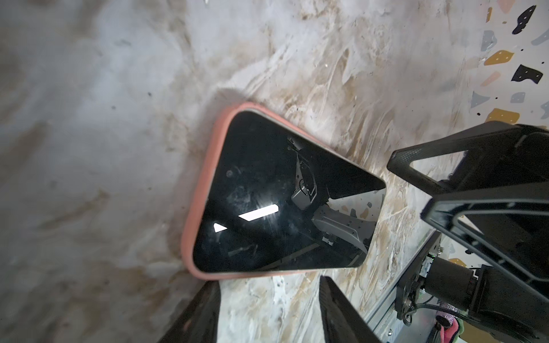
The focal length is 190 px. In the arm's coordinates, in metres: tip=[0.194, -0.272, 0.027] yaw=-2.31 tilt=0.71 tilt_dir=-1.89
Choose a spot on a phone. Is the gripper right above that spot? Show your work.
Phone: pixel (282, 196)
Going straight down, the gripper lands at: (258, 282)
Error right in the image ≈ 0.015 m
Error up in the image ≈ 0.041 m
Image right, in the arm's axes = (cos(yaw), sin(yaw)) = (cos(-2.31), sin(-2.31)) = (-0.674, -0.739)
Image up, in the arm's axes = (-sin(yaw), cos(yaw)) = (0.739, -0.674)
Move = error right × image right + error up × image up = 0.015 × (-0.674, -0.739) + 0.041 × (0.739, -0.674) = (0.020, -0.039) m
Target = tip + move = (0.194, -0.272) + (0.020, -0.039) = (0.214, -0.311) m
Length of the move = √(0.020² + (-0.039)²) = 0.044 m
Lined up (within 0.02 m)? 0.044 ≥ 0.02, so no
